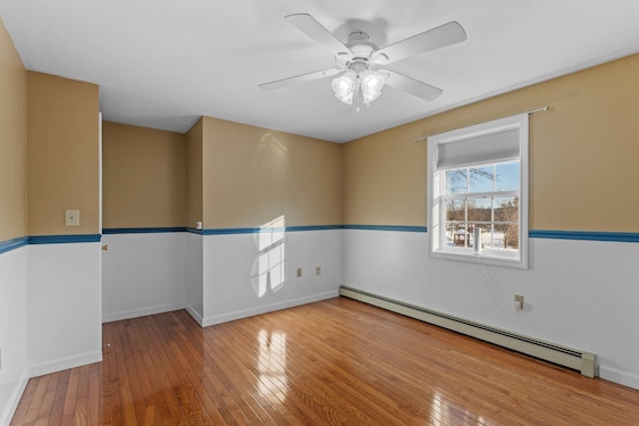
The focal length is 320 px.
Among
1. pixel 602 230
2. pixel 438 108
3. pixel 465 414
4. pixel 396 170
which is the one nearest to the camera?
pixel 465 414

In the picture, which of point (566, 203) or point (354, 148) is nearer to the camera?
point (566, 203)

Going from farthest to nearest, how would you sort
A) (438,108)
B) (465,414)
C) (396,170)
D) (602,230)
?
(396,170) > (438,108) > (602,230) > (465,414)

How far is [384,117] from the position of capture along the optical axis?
3.71m

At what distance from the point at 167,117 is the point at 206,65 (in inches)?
59.9

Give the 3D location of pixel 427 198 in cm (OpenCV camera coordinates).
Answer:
(125, -17, 368)

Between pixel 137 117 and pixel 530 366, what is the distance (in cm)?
455

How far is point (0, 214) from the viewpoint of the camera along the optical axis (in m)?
1.94

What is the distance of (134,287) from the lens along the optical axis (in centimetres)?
400

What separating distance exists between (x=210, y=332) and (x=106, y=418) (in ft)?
4.66

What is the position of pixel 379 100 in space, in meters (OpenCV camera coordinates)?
(0.60, -1.12, 3.18)

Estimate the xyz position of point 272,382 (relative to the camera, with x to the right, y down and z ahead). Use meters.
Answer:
(-0.34, 1.24, 2.43)

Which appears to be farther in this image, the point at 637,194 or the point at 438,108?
the point at 438,108

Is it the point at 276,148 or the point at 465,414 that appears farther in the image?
the point at 276,148

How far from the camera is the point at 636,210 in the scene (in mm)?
2212

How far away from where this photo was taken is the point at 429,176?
11.9 ft

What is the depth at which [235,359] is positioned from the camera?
2.83 m

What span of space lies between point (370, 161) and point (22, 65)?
357 centimetres

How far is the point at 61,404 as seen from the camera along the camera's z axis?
88.0 inches

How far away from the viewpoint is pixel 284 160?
172 inches

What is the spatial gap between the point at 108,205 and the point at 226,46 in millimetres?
2655

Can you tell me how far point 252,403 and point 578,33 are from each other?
315 centimetres

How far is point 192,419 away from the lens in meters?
2.03
